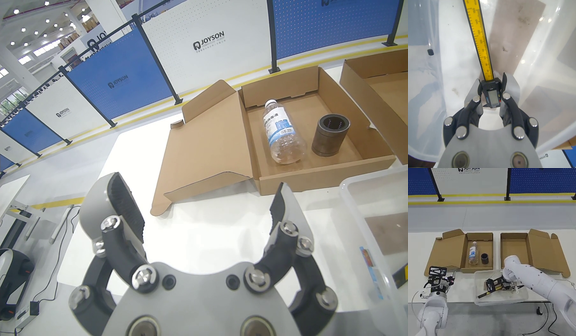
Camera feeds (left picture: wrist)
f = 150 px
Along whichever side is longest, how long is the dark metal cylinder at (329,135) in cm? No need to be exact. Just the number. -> 8
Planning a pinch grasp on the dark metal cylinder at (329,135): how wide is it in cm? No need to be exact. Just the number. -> 5
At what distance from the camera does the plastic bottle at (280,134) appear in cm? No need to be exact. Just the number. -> 30
